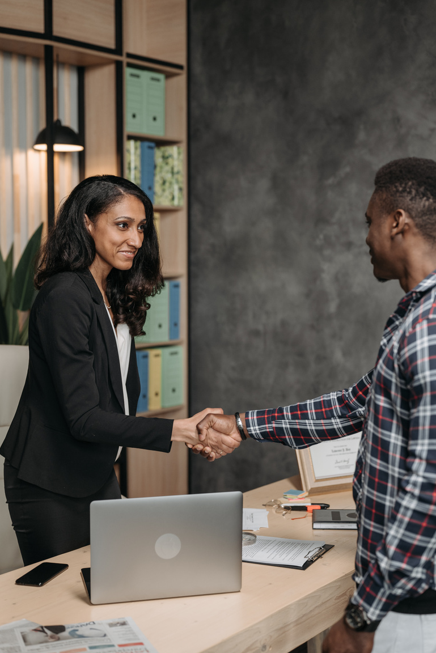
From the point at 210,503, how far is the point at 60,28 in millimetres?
2831

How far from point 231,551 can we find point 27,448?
715 millimetres

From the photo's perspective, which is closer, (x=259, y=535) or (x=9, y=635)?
(x=9, y=635)

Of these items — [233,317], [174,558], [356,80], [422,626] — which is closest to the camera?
[422,626]

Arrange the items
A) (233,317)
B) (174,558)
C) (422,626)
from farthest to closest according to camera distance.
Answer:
(233,317) > (174,558) > (422,626)

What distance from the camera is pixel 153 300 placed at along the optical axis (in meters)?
3.72

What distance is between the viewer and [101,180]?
2.03 meters

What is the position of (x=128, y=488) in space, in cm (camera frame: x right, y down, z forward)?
(-52, 94, 376)

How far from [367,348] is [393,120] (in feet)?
3.70

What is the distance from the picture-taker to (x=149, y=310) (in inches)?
147

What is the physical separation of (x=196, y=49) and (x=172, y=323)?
167 cm

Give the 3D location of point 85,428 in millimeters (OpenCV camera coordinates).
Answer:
(-361, 280, 1769)

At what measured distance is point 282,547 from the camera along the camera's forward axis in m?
1.72

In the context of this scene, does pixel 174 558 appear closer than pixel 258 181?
Yes

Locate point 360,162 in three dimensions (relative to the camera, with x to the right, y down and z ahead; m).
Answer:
(0.72, -0.83, 3.28)

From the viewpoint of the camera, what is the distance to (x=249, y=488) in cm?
381

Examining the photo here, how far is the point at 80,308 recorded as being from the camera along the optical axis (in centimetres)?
182

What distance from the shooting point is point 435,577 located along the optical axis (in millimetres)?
1114

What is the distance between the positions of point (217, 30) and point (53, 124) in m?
1.18

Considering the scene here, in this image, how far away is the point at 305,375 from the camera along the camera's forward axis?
3.55 m

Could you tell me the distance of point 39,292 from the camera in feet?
6.23

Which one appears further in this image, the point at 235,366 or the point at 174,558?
the point at 235,366

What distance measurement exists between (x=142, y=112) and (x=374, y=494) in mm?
3018
